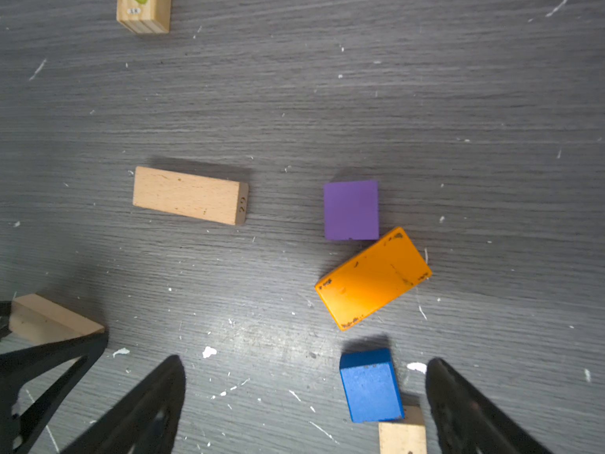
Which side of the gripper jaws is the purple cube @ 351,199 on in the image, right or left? Right.
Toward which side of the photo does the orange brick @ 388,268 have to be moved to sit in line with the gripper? Left.
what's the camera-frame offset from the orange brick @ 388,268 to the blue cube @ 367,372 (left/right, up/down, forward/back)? Left: 1.0 cm, down: 5.4 cm, forward: 0.4 cm.
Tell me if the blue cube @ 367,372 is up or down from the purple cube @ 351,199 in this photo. Down.
